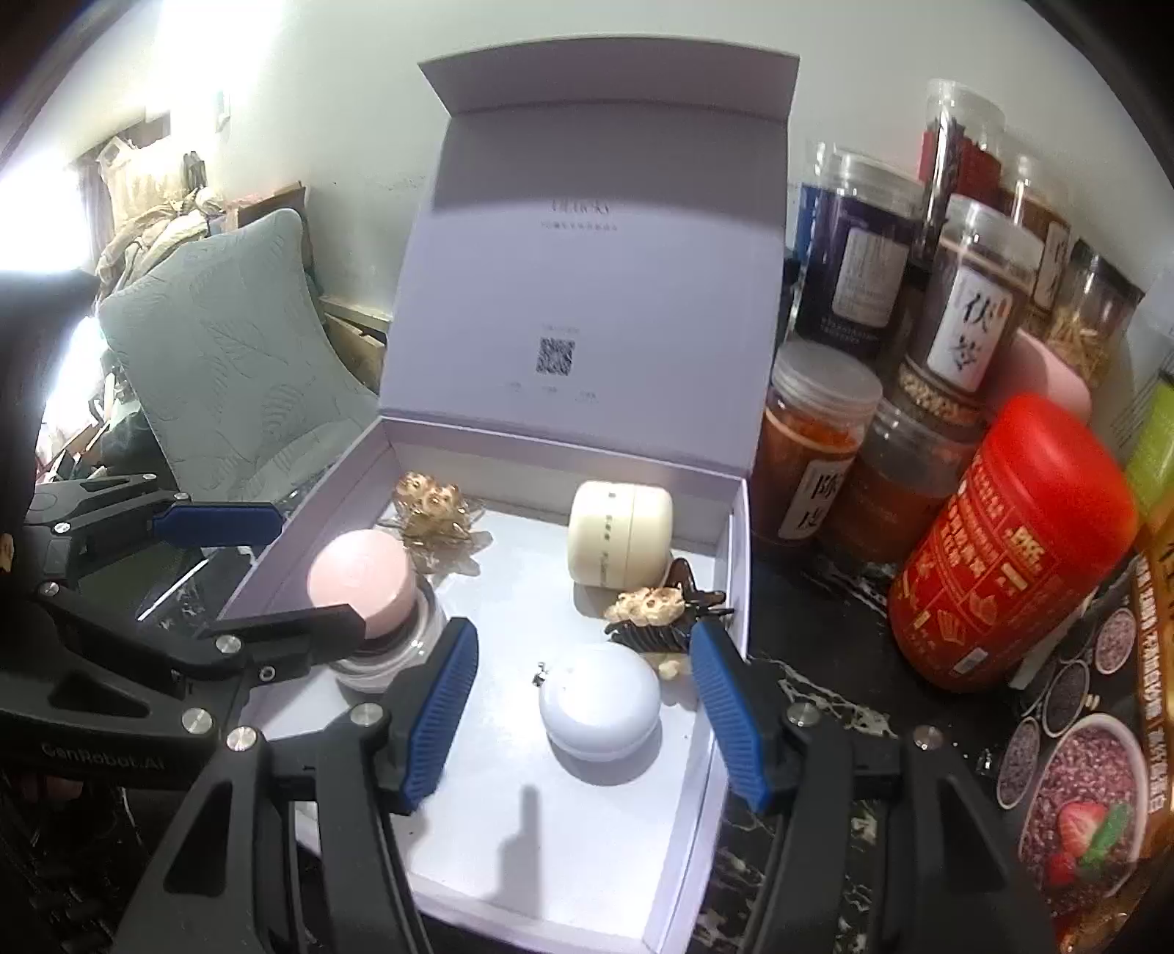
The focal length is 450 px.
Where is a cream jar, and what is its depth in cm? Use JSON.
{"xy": [621, 531], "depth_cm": 20.5}
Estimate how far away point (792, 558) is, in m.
0.255
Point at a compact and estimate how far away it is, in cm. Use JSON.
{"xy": [599, 700], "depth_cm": 16.3}
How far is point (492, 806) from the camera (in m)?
0.160
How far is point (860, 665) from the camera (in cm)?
20.6
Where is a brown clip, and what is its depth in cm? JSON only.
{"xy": [664, 609], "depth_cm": 17.5}
